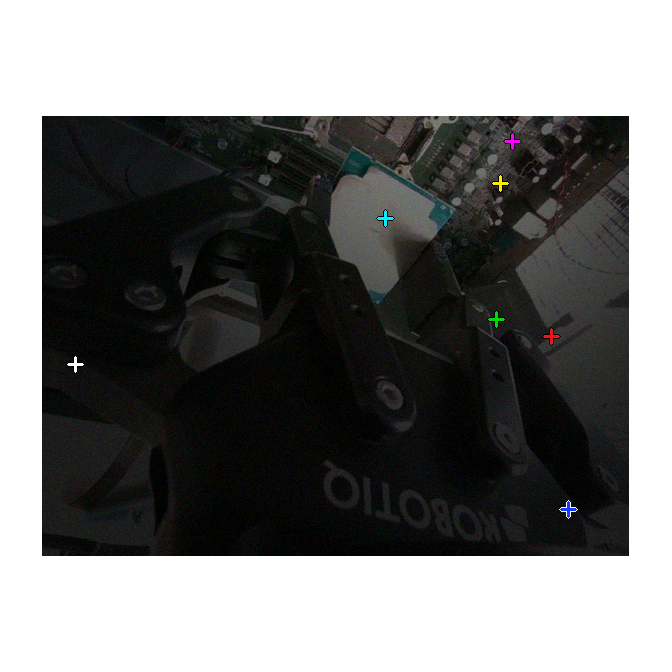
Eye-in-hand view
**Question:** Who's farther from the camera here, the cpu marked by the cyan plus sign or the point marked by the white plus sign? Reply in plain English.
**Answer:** The cpu marked by the cyan plus sign lies farther out.

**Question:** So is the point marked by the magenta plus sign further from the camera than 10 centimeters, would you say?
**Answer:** Yes

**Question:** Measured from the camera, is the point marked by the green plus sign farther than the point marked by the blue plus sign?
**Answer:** Yes

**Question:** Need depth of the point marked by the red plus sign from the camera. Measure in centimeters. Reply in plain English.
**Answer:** It's roughly 26.0 centimeters from the lens.

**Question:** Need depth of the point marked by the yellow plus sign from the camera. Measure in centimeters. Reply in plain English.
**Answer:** Approximately 30.3 centimeters.

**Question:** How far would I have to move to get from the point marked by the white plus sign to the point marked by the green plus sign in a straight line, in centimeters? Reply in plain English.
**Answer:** The distance is about 29.0 centimeters.

